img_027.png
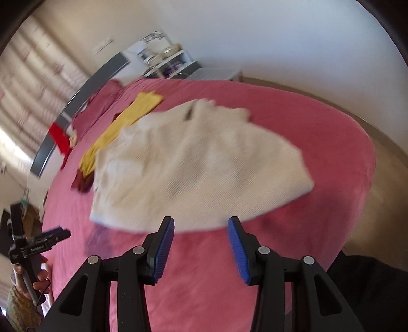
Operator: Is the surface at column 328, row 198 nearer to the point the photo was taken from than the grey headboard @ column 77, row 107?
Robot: yes
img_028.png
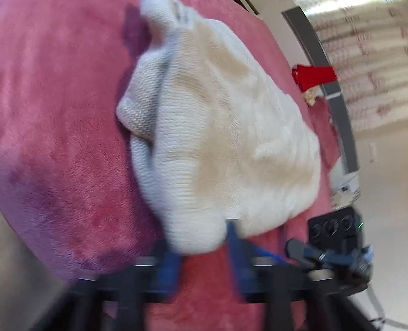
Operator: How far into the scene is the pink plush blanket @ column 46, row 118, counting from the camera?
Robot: 0.086 meters
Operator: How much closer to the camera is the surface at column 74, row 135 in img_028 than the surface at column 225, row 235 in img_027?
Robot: 0.094 meters
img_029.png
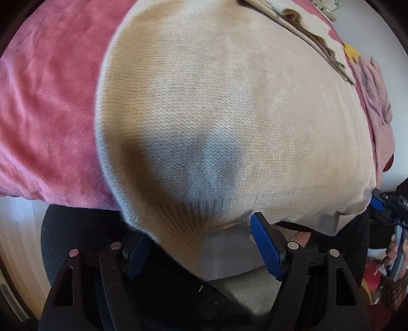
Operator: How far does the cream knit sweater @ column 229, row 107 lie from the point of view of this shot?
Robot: 0.096 meters
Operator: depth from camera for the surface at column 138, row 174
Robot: 0.085 meters
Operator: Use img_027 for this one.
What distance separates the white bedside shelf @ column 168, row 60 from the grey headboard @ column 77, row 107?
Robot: 1.103 meters
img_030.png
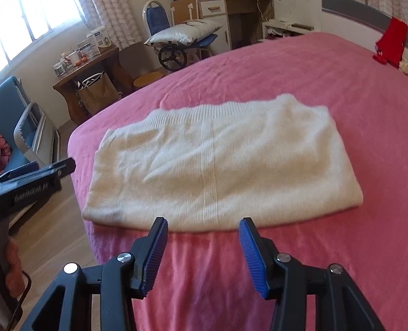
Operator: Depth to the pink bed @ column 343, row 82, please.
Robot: 0.428 meters
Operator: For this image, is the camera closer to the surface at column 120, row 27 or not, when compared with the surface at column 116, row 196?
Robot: no
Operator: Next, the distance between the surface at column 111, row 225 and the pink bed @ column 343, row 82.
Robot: 0.718 meters
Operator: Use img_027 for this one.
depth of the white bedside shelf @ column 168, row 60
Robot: 1.277 meters
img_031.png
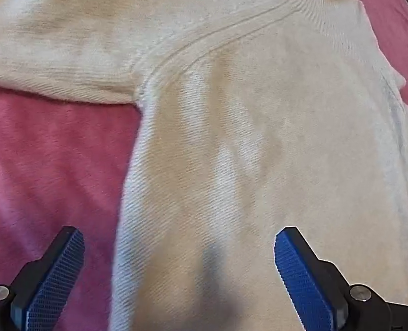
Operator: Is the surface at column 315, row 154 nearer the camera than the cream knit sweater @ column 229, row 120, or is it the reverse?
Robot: the cream knit sweater @ column 229, row 120
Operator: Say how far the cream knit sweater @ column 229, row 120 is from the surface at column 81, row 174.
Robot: 0.102 meters
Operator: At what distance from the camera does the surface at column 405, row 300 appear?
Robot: 0.253 meters
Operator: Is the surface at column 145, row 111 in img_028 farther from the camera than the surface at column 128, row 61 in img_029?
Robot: yes
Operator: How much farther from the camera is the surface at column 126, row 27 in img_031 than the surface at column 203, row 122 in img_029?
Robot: 0.090 meters
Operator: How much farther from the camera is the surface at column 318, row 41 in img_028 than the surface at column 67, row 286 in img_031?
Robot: 1.160 meters
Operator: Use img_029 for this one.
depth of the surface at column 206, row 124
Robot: 0.093 meters
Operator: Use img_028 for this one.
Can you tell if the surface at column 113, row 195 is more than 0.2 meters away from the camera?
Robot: no
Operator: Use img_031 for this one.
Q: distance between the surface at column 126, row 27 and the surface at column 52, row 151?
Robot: 0.097 meters
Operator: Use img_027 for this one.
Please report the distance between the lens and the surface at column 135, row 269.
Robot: 0.060 meters
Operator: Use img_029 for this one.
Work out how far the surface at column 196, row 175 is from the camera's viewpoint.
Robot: 0.098 meters
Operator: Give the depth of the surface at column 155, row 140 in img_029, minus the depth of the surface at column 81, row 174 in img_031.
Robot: -0.068 meters
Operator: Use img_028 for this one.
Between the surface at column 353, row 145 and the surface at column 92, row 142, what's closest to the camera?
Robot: the surface at column 92, row 142
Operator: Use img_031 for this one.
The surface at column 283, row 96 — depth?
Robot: 0.239 meters
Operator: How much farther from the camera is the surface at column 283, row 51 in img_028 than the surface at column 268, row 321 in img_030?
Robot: 1.285 meters
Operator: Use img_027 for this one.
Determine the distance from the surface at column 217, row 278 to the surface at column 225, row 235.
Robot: 0.059 meters
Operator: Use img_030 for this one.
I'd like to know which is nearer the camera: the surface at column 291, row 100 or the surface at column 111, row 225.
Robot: the surface at column 111, row 225
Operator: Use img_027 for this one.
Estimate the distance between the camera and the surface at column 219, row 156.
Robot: 0.213 meters
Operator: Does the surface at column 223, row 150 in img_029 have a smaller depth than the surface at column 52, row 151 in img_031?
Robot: yes
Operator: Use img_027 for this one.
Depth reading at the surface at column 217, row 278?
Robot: 0.164 meters
